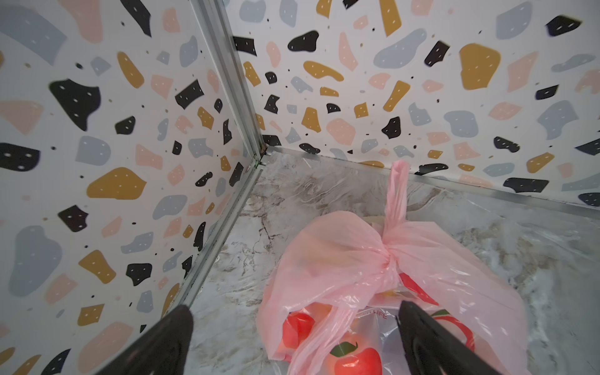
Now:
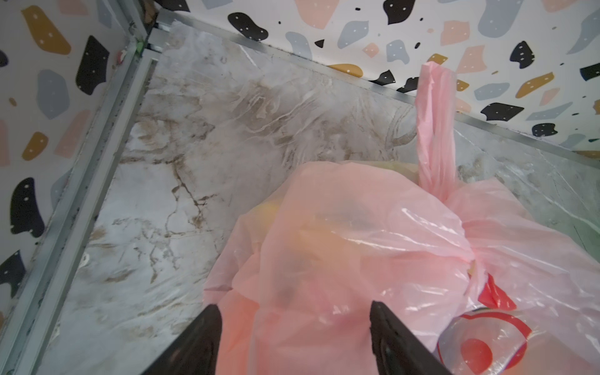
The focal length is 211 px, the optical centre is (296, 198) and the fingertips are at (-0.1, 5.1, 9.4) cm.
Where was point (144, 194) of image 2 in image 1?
[246, 231]
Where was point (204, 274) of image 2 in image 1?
[267, 276]
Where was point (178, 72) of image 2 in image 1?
[271, 173]
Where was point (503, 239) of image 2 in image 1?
[401, 245]
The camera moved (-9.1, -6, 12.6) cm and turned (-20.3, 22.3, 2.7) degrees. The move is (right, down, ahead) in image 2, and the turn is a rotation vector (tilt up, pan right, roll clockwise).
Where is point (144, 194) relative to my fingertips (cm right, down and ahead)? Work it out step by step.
In image 1: (246, 231)
Lens distortion: small, but non-square pixels can throw off triangulation
Estimated depth ≈ 19.5 cm
Right of the camera = (x − centre x) × depth / focal length = (144 − 296) × 19.5 / 211 = -14.0 cm
Down from the camera = (y − centre y) × depth / focal length = (194 − 198) × 19.5 / 211 = -0.4 cm
Offset = (right, down, depth) − fingertips = (-14.0, -0.4, 19.5) − (-0.1, 5.1, 9.4) = (-13.9, -5.5, 10.1) cm
Between the fingers? no
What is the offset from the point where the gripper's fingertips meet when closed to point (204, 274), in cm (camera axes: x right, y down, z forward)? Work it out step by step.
In image 1: (267, 276)
Lens distortion: small
Without the rotation = (267, 276) rotated by (20.3, -22.3, -2.7) degrees = (181, 205)
Shift in y = 205 − 274 = -69 px
Pixels from centre = 205 − 198 = 7 px
Depth = (focal length × move down − pixels from centre × move ahead) / shift = (211 × (-6) − 7 × 12.6) / (-69) = (-1266 − 88.2) / (-69) = -1354.2 / (-69) = 19.6 cm
Right of the camera ≈ -8.5 cm
Down from the camera ≈ 6.6 cm
Offset = (right, down, depth) − fingertips = (-8.5, 6.6, 19.6) − (-0.1, 5.1, 9.4) = (-8.4, 1.5, 10.2) cm
Between the fingers? no
